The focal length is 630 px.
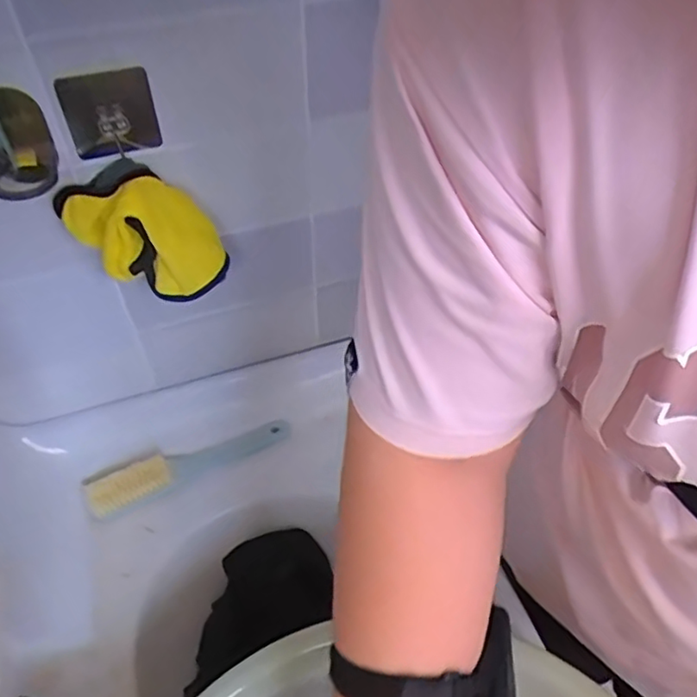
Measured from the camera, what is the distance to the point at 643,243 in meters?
0.23

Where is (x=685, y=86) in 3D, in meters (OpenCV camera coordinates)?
(0.105, -0.081, 0.195)

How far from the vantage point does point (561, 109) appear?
0.21m

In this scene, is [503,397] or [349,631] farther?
[349,631]

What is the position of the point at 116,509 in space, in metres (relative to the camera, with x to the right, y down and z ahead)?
(-0.264, 0.182, 0.712)

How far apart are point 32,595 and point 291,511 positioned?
0.31 metres

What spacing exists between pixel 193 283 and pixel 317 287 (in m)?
0.19

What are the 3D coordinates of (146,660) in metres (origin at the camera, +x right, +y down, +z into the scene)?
(-0.213, 0.329, 0.662)

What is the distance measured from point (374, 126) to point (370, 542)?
0.23m

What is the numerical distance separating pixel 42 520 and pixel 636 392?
0.69 m

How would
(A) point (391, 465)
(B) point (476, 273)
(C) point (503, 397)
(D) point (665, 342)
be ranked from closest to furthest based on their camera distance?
(D) point (665, 342)
(B) point (476, 273)
(C) point (503, 397)
(A) point (391, 465)

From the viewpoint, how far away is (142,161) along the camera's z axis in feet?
1.84

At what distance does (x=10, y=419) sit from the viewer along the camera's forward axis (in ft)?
2.39

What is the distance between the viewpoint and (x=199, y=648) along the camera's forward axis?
698 millimetres

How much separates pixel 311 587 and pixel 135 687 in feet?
0.68

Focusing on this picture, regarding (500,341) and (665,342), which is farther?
(500,341)

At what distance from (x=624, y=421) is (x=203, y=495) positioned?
0.56 metres

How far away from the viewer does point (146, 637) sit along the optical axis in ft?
2.19

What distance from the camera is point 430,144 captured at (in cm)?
24.5

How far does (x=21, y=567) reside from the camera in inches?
28.08

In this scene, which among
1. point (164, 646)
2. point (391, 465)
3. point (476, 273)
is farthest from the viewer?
point (164, 646)

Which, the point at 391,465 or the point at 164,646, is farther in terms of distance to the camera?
the point at 164,646

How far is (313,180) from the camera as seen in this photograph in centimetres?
64.9
